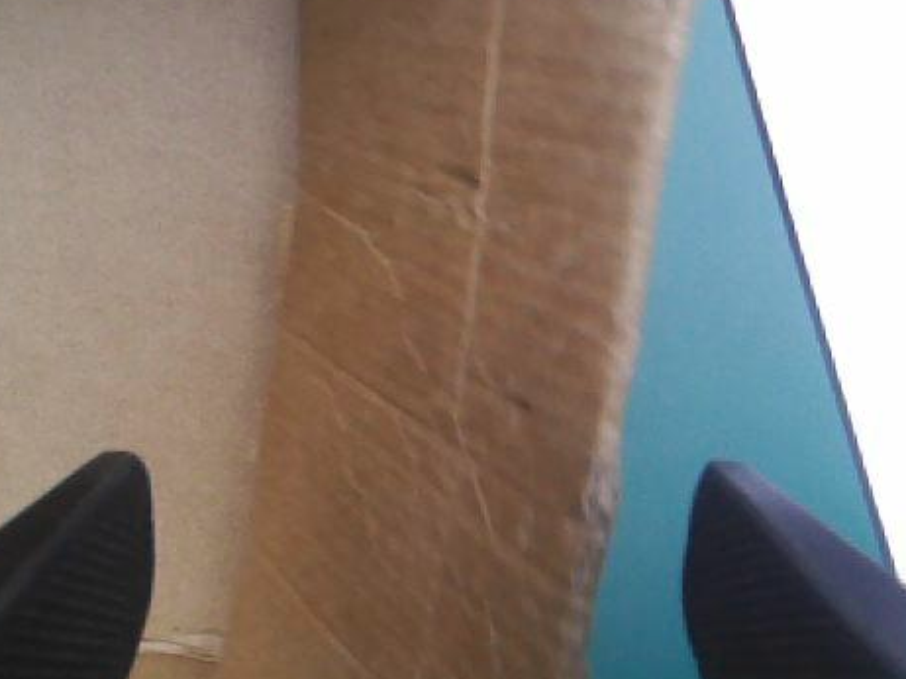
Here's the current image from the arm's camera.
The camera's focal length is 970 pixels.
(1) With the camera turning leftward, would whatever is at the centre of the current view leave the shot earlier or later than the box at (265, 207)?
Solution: earlier
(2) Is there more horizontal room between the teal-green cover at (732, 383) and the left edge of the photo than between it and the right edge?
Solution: yes
